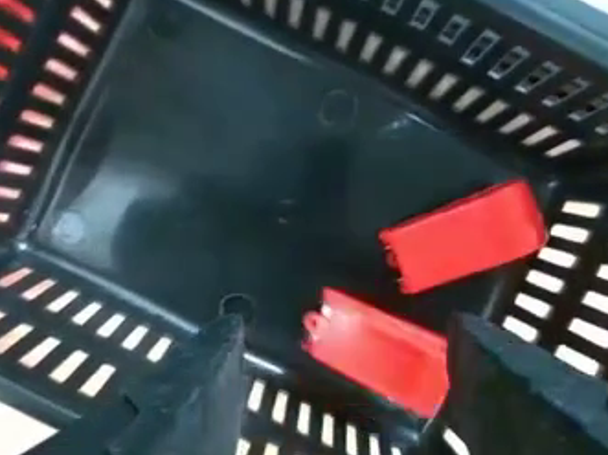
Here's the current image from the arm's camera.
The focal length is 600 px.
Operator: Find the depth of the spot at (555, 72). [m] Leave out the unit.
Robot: 0.121
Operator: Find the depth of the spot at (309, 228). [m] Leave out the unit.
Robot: 0.164
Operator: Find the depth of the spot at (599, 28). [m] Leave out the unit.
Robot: 0.115
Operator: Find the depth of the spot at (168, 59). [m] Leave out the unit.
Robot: 0.161
